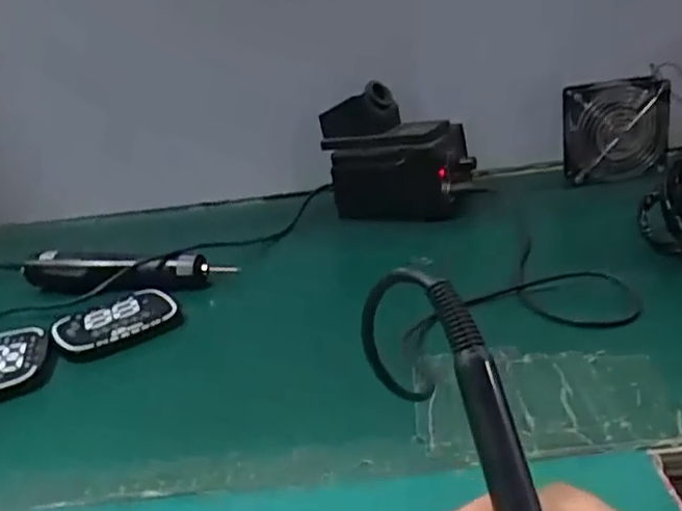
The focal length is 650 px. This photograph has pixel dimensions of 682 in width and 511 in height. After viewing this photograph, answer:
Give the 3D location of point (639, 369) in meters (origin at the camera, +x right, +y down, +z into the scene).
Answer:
(0.211, 0.081, 0.451)

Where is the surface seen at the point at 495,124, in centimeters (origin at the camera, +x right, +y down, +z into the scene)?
(25.3, -21.6, 105.8)

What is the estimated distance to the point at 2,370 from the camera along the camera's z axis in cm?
56.0

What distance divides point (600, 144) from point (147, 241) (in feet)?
1.951

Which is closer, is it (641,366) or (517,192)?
(641,366)

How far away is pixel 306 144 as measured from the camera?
0.864 m

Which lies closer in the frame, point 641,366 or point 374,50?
point 641,366

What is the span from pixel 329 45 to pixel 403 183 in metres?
0.181

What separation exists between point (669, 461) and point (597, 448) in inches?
1.59

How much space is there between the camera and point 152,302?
2.120ft

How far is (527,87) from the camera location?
1011mm

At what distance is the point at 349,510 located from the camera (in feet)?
1.584

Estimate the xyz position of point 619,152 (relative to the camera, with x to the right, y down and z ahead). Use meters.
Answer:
(0.344, -0.128, 0.789)

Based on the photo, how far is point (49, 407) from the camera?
0.576 m

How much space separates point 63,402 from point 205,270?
18.5 cm

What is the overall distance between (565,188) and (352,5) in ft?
1.316

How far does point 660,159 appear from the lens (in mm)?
800

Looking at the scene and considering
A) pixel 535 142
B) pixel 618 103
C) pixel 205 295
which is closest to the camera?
pixel 205 295

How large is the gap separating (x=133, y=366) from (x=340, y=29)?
374 millimetres

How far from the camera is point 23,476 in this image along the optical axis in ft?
1.721

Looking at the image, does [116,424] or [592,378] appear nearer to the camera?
[592,378]

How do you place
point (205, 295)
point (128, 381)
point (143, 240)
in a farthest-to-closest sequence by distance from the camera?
1. point (143, 240)
2. point (205, 295)
3. point (128, 381)

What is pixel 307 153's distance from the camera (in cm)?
87.1
